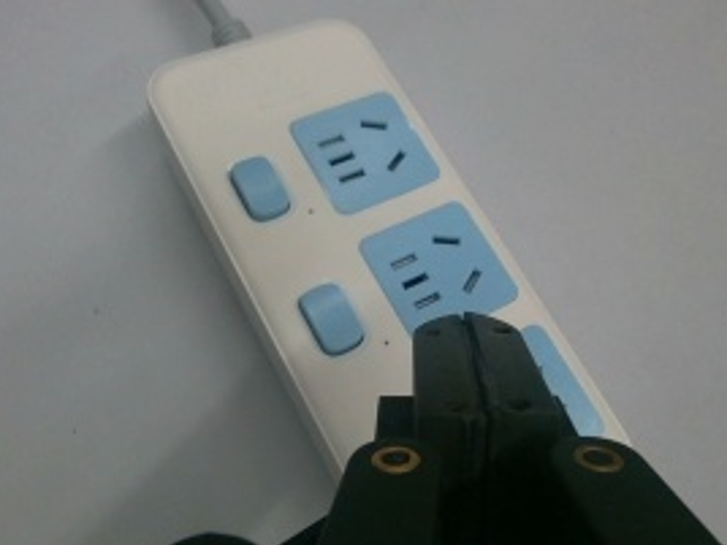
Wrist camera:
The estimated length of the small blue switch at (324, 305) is 0.7 in.
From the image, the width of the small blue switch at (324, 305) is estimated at 0.4 in.
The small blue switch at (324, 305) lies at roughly 6.1 in from the camera.
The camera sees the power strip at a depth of 6.4 in.
